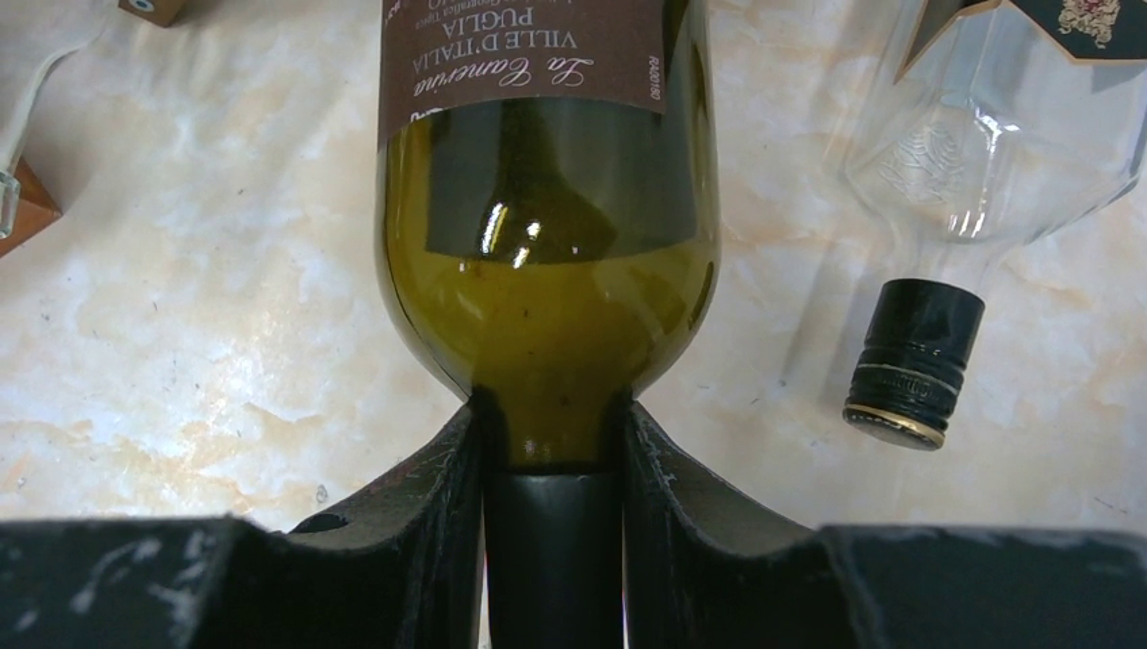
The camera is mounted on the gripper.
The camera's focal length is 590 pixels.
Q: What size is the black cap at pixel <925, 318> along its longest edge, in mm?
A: 50 mm
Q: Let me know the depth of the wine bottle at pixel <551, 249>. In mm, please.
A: 101 mm
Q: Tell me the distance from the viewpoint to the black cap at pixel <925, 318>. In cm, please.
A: 17.2 cm
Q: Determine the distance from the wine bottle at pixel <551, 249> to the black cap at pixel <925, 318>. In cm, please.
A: 13.0 cm
